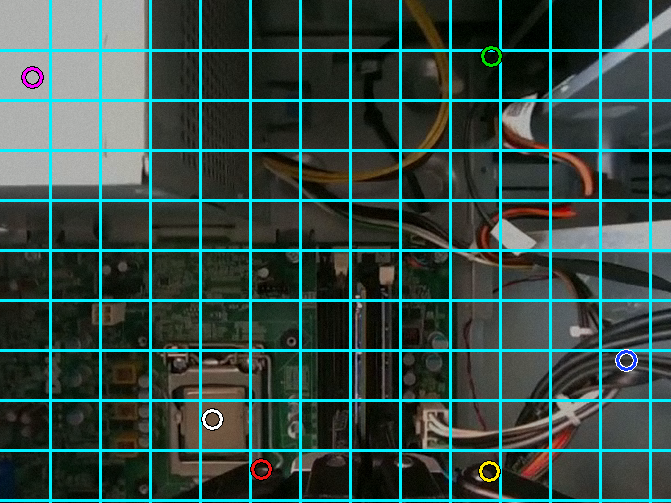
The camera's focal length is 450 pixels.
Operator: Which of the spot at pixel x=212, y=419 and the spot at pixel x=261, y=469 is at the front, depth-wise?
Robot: spot at pixel x=261, y=469
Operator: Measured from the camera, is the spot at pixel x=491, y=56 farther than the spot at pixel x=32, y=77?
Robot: yes
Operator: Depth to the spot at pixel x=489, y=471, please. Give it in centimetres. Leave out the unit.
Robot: 10.5
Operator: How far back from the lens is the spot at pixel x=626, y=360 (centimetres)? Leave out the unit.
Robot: 16.0
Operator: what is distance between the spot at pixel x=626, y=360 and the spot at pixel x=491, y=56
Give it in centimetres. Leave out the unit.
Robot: 15.6
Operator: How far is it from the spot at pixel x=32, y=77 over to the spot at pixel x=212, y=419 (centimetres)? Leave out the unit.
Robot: 17.8
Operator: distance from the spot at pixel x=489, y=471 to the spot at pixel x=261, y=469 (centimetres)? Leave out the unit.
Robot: 5.3
